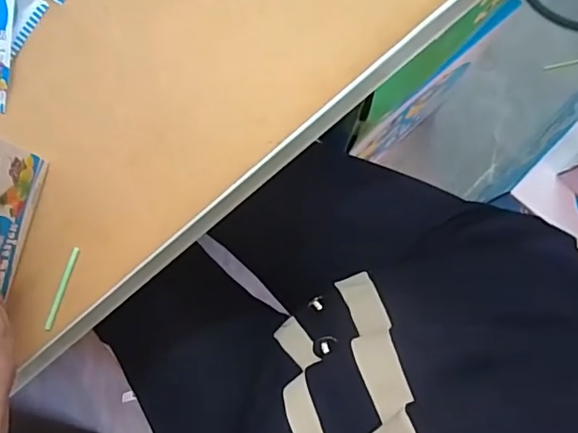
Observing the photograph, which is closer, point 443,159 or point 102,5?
point 102,5

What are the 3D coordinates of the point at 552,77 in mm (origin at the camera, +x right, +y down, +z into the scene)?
(478, -251, 1037)

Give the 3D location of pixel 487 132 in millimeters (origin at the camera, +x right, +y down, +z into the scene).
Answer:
(358, -151, 1008)

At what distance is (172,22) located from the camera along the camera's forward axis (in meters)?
0.37

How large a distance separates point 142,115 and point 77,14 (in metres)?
0.09

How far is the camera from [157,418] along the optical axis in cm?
47.9

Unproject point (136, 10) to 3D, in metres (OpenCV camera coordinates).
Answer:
(-0.111, -0.149, 0.369)

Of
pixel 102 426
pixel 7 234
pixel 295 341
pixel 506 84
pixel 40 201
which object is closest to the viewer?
pixel 7 234

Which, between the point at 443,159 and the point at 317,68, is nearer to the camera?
the point at 317,68

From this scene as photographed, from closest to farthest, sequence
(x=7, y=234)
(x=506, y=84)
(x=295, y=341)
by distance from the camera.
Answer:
1. (x=7, y=234)
2. (x=295, y=341)
3. (x=506, y=84)

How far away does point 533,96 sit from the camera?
1062mm

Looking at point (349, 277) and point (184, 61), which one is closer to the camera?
point (184, 61)

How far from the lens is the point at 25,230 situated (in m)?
0.34

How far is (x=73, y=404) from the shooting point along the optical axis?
94.1cm

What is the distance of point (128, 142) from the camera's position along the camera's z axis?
353mm

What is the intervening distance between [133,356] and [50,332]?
172mm

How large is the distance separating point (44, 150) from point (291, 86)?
0.18 meters

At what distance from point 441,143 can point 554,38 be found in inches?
10.50

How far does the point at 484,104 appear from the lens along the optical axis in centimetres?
101.6

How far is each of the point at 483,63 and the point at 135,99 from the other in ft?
2.89

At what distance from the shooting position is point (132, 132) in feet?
1.16

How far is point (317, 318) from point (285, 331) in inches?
1.24

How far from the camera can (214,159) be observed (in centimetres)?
35.0
